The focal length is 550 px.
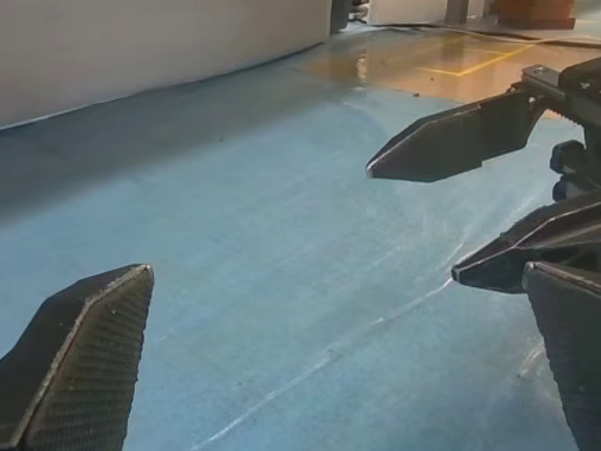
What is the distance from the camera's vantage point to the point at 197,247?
0.338 metres

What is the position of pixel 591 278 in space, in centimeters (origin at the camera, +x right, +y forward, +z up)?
(4.7, 8.8, -0.8)

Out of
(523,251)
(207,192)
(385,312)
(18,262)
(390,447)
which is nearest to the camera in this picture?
(523,251)

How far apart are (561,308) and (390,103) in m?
0.534

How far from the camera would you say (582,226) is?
0.523ft

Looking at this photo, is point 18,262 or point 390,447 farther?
point 18,262

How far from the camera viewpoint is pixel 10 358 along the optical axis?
2.72 inches

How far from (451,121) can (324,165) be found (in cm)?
23.7

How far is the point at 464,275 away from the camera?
0.574 ft

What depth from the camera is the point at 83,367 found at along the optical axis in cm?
7.2

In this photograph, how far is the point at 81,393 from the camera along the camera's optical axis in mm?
71

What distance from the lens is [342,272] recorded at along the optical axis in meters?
0.307

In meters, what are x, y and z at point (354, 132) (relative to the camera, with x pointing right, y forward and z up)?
(0.052, 0.523, 0.088)

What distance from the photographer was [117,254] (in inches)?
13.13

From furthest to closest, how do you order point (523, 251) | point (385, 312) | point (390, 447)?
1. point (385, 312)
2. point (390, 447)
3. point (523, 251)

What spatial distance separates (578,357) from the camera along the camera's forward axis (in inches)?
3.47

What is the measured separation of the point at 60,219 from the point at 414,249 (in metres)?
0.242

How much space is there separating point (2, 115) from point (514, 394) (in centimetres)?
50.1

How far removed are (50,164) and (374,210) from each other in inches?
11.50

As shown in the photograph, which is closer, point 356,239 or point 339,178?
point 356,239

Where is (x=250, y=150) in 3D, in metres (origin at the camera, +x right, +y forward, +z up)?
(-0.044, 0.489, 0.067)

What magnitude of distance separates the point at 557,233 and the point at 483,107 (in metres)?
0.079

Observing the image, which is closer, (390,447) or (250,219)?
(390,447)
